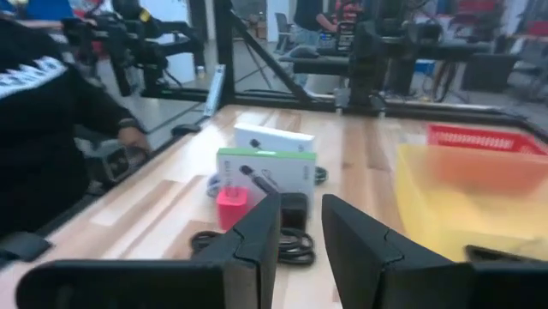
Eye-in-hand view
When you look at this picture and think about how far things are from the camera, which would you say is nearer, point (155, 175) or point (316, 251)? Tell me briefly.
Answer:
Pretty sure it's point (316, 251).
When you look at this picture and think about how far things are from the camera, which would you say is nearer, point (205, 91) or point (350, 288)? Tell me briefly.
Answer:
Pretty sure it's point (350, 288).
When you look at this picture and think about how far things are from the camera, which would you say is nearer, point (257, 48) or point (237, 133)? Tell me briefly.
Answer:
Pretty sure it's point (237, 133).
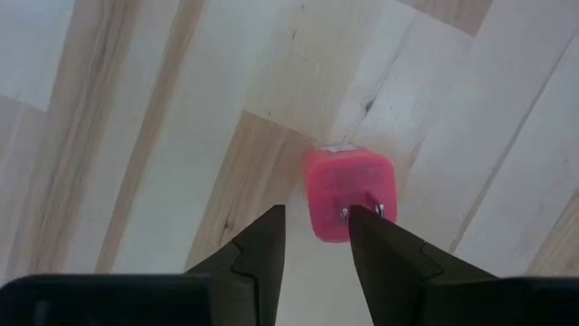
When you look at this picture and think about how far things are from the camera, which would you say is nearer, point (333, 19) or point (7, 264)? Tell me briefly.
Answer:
Pretty sure it's point (333, 19).
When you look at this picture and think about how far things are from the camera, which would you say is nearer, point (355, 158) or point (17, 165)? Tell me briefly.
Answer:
Pretty sure it's point (355, 158).
